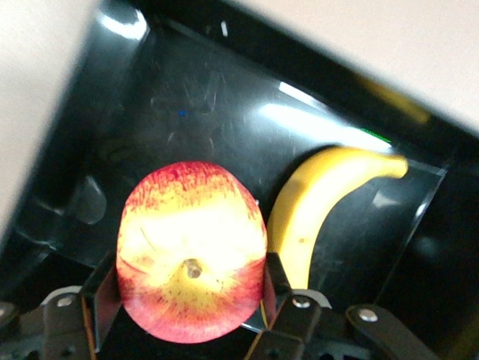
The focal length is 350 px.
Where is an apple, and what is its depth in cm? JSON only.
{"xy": [192, 241], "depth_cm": 13.5}
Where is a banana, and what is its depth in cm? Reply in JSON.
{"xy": [333, 172], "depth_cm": 27.1}
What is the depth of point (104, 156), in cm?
29.2
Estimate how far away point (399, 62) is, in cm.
30.0
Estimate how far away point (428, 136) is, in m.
0.265
